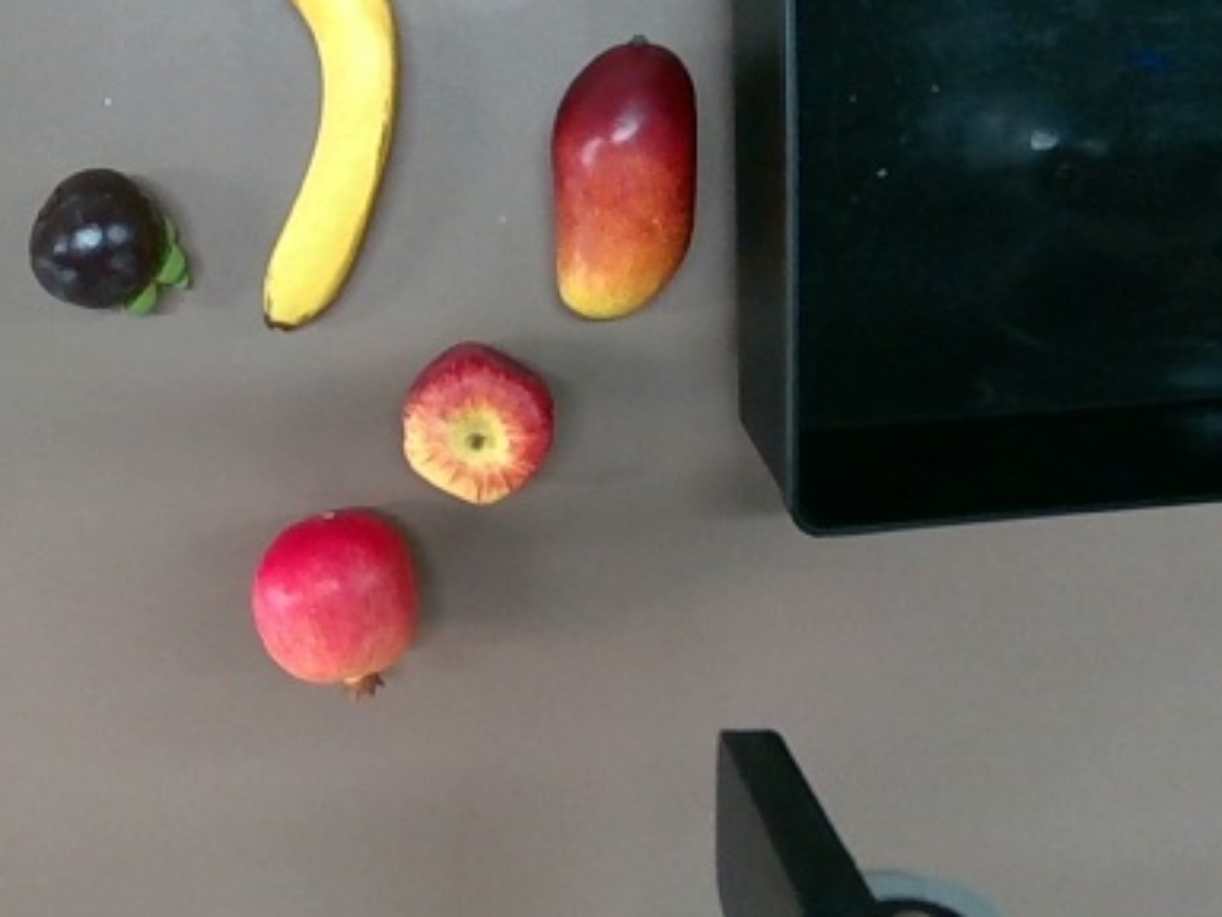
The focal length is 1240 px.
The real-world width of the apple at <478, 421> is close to 6.6 cm.
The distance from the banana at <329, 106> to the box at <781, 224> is 20.0 cm.
